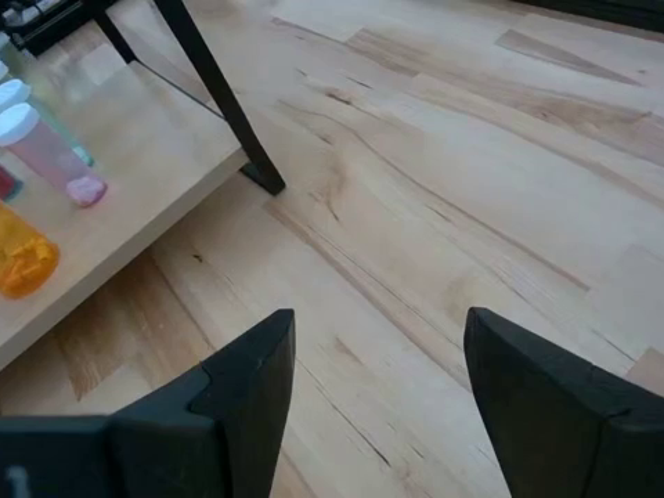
Along the camera's viewing axis, the pink-bodied bottles at column 44, row 139 is 250 mm out.
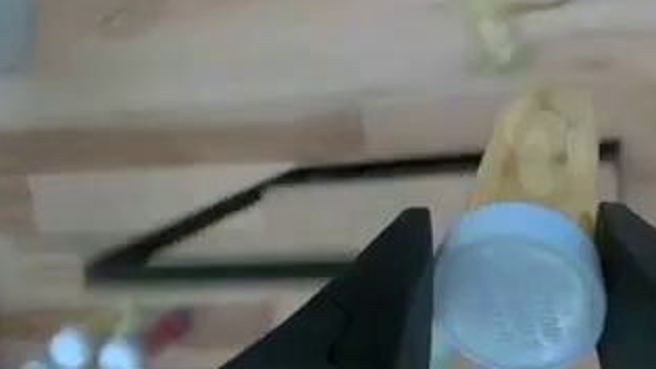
Along the camera's viewing axis, the white cap at column 521, row 290 is 90 mm out.
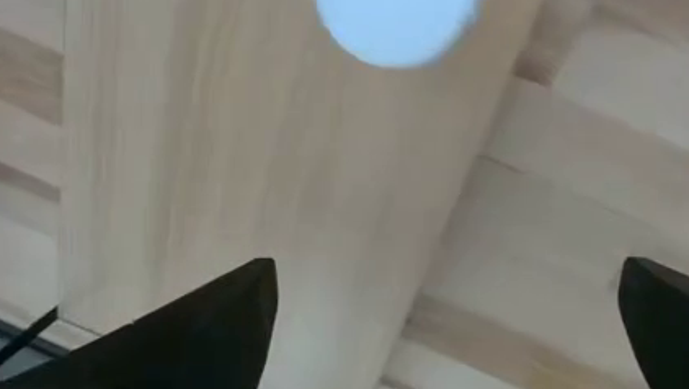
Along the camera's viewing axis, the spot at column 46, row 120 is 335 mm out.
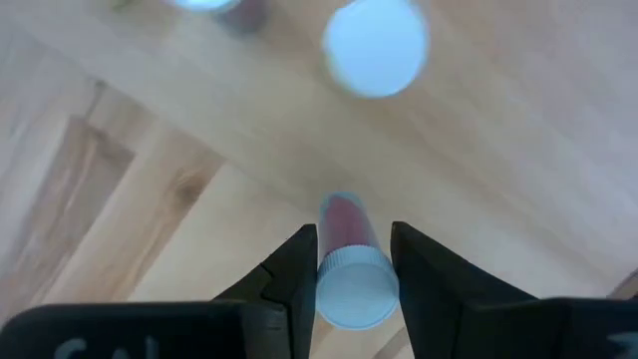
Along the camera's viewing axis, the pink medicine bottle at column 347, row 228 is 112 mm out.
